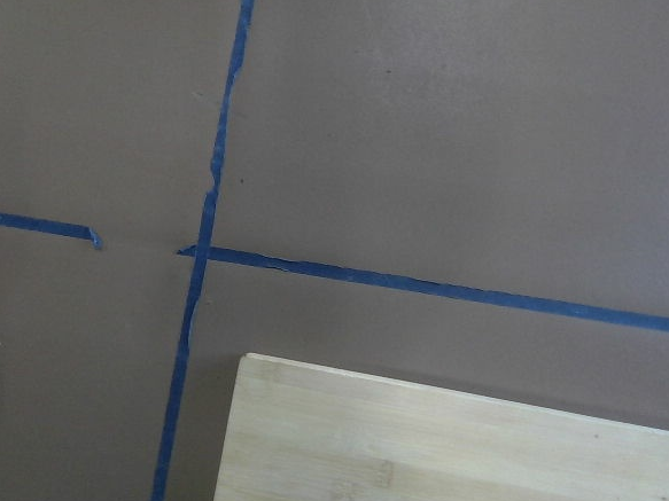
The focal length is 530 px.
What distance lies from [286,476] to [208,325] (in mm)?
123

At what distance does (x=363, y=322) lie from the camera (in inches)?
15.53

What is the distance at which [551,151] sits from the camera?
0.40m

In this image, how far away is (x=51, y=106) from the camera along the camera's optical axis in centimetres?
41.5

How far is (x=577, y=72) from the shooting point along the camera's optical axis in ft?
1.31

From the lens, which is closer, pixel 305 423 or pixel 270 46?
pixel 305 423

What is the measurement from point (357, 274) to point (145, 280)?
0.531ft

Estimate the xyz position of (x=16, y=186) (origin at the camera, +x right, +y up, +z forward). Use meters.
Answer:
(-0.249, 0.050, 0.412)

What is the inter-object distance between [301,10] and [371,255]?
19.7cm

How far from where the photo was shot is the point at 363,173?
1.316 ft

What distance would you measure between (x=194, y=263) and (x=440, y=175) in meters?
0.20

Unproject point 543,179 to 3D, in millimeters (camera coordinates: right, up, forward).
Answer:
(155, 53, 395)

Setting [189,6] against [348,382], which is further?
[189,6]

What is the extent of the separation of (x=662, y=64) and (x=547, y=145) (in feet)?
0.34

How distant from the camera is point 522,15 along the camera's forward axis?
403 mm

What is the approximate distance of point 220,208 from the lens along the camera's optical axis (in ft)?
1.33

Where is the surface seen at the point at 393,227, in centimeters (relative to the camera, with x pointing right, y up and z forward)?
(4.4, 1.7, 39.8)

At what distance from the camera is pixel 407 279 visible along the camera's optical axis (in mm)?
395

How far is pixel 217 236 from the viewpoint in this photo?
0.40m

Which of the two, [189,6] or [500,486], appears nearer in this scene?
[500,486]
